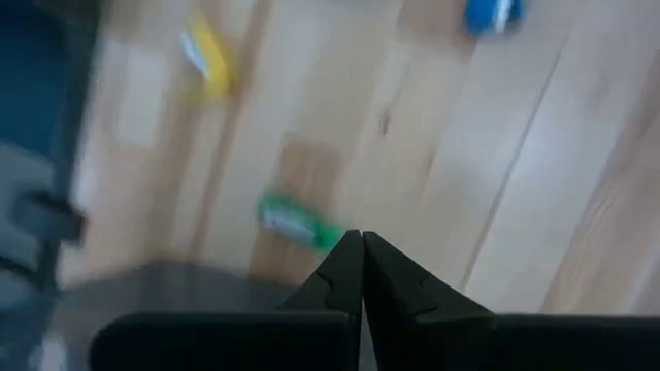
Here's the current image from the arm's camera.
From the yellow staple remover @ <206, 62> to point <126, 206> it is 5 inches.
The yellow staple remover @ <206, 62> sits 8 inches from the camera.
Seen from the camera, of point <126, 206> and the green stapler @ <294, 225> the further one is point <126, 206>.
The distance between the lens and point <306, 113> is 8 inches.
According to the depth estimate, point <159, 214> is 9 inches from the camera.
